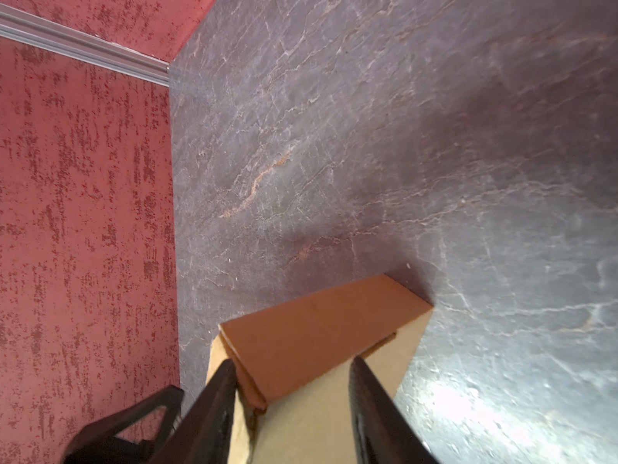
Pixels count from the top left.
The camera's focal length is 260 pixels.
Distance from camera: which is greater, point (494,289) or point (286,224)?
point (286,224)
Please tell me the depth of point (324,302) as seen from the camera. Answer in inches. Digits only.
6.0
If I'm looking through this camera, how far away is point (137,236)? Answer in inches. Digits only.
21.5
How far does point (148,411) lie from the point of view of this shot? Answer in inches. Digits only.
7.5
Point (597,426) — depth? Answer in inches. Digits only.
5.4
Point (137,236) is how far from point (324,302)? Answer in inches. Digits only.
21.8
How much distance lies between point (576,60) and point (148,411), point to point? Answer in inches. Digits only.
12.9
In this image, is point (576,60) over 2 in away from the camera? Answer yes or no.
yes
